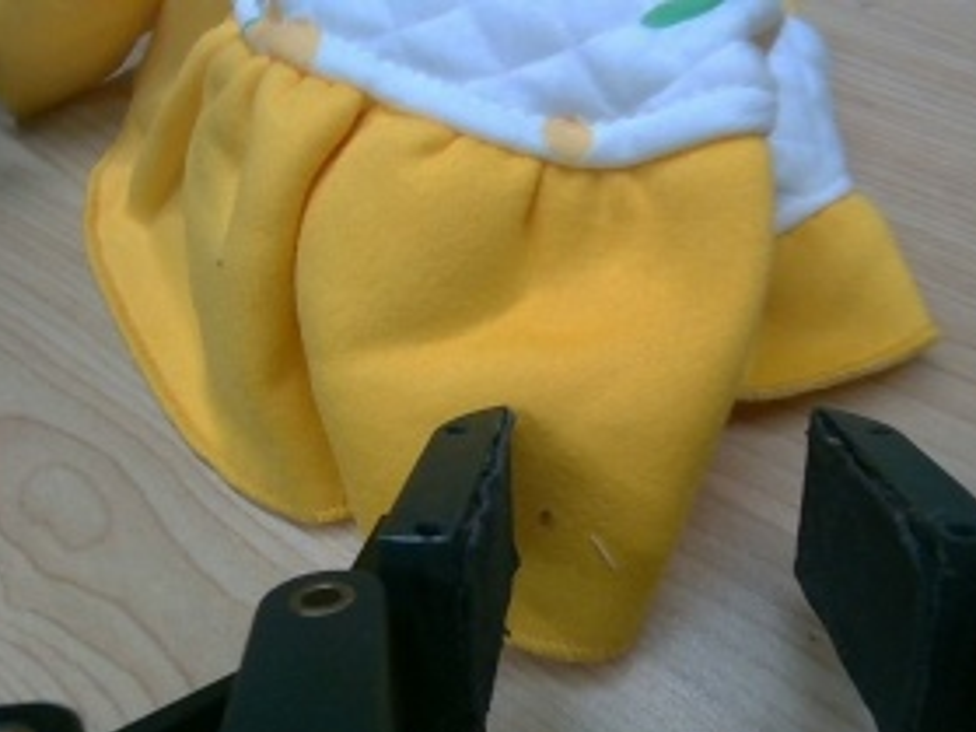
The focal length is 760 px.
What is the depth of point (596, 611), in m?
0.098
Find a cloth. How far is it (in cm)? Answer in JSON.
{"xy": [456, 204], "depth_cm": 9.7}
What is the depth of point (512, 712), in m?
0.114
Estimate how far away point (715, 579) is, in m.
0.121
